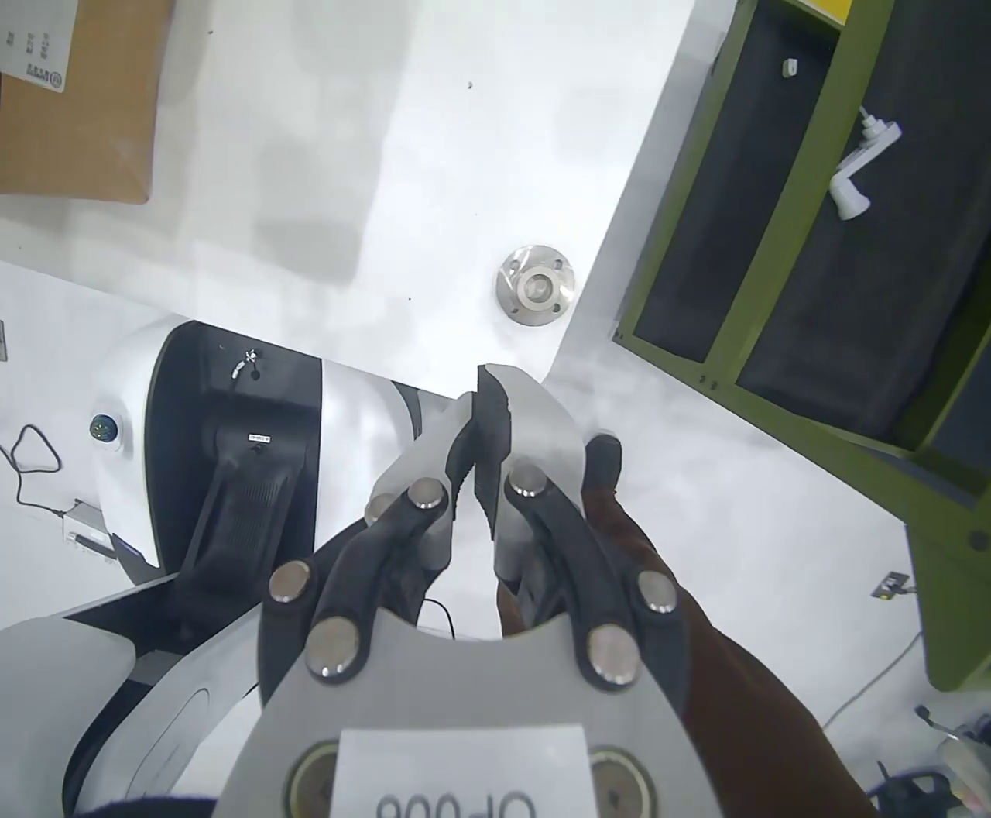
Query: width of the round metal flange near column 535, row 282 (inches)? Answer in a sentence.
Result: The round metal flange near column 535, row 282 is approximately 2.2 in in width.
